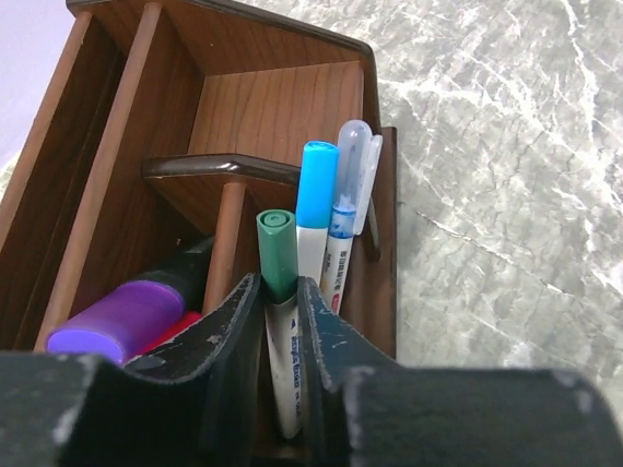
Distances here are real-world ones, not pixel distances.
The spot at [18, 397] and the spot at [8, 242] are 15 cm apart.
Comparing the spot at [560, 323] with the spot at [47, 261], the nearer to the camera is the spot at [47, 261].
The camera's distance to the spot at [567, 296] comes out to 22 cm.
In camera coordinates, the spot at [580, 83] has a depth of 27 cm.
